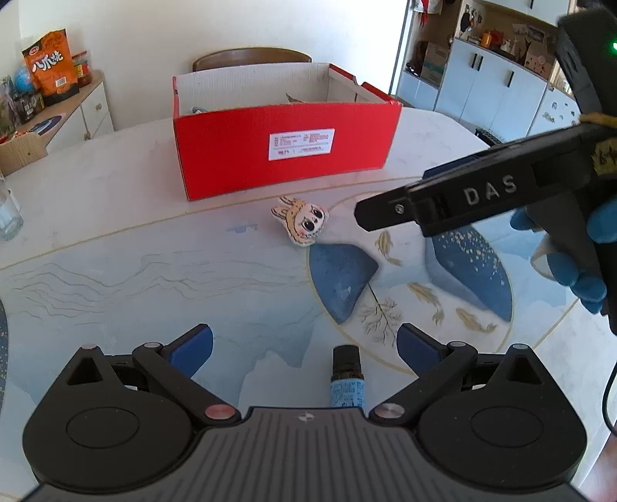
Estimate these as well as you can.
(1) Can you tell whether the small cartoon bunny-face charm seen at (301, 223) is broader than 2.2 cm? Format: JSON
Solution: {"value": true}
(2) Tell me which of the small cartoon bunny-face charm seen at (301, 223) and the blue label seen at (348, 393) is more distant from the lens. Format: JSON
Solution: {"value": "small cartoon bunny-face charm"}
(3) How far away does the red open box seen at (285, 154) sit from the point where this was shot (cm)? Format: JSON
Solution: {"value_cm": 32.0}
